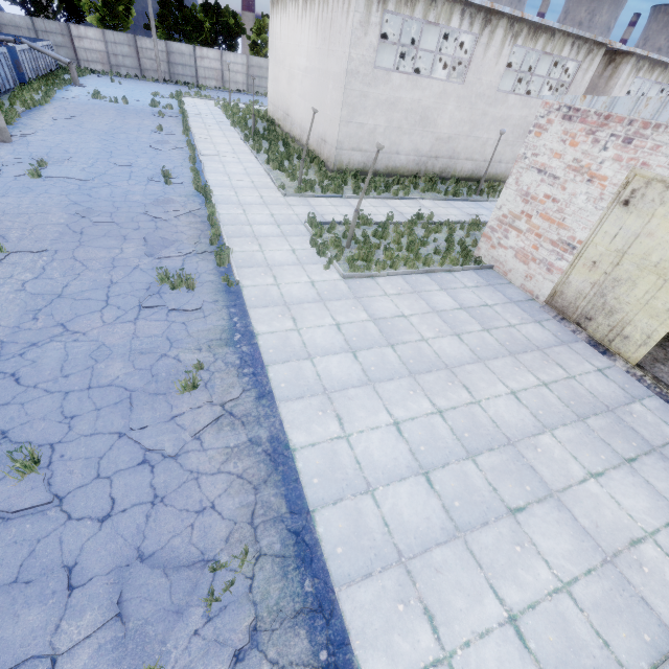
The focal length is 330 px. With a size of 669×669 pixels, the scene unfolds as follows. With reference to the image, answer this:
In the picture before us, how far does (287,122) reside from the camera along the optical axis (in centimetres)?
2488

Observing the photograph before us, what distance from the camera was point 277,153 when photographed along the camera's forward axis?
67.2ft

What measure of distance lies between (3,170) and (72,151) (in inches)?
146

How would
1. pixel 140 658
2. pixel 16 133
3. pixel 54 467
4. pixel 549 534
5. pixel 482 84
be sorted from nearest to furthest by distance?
pixel 140 658 → pixel 54 467 → pixel 549 534 → pixel 16 133 → pixel 482 84

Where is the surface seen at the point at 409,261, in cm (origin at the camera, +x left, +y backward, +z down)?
(-249, -1113, -242)

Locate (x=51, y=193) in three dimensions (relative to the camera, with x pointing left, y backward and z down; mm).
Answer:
(9787, -11578, -4866)

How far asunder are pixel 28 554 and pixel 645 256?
12700 millimetres

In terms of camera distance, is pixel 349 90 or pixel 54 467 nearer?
pixel 54 467

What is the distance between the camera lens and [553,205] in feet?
32.6

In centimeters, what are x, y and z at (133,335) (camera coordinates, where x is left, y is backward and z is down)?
(420, -699, 1)

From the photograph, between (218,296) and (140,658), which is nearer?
(140,658)

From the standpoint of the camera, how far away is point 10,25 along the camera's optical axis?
105ft

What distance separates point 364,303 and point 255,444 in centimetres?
502

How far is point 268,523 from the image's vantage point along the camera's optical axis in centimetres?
462

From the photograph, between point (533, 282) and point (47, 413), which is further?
point (533, 282)

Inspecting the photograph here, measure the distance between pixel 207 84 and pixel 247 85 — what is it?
4.68 m

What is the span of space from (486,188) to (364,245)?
14842 mm

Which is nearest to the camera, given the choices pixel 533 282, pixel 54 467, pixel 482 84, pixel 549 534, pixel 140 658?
pixel 140 658

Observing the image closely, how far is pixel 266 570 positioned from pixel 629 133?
11814 mm

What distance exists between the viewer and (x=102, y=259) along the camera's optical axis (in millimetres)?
8953

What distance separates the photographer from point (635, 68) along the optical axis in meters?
21.5

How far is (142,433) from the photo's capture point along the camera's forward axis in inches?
209

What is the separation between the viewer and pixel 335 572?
4.29 metres
